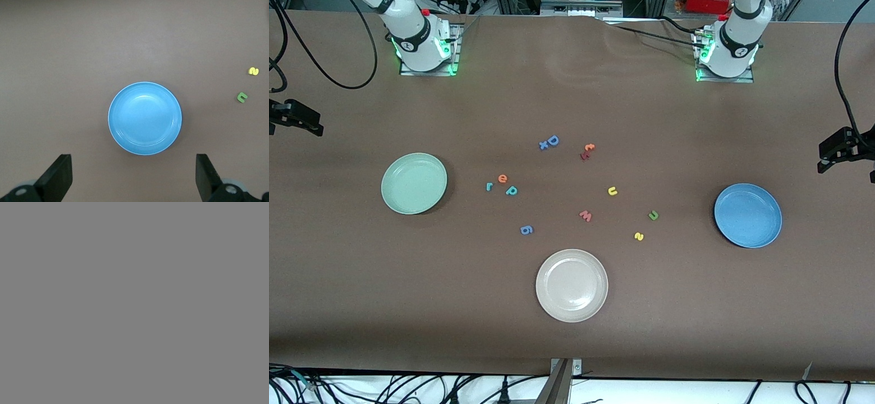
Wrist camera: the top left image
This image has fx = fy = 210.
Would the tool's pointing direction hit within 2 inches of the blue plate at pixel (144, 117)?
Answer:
Nope.
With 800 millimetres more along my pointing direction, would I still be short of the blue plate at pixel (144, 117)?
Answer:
Nope.
